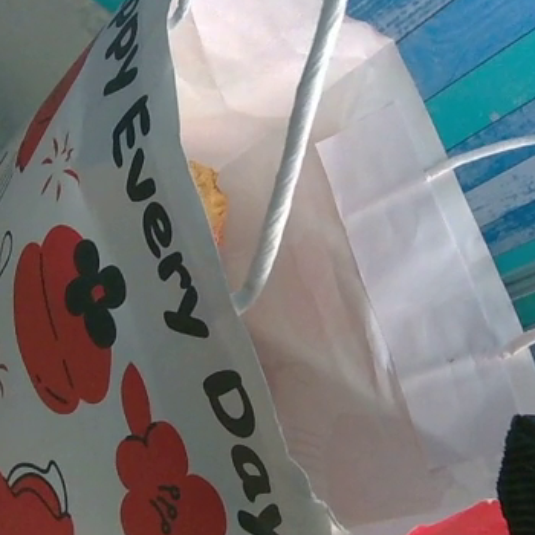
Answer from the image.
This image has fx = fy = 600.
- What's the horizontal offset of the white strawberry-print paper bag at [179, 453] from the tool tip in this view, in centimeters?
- left 1.4 centimeters
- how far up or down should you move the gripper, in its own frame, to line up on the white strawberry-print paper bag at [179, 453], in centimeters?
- down 4.2 centimeters
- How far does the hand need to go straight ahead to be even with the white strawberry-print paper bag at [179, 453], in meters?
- 0.039 meters
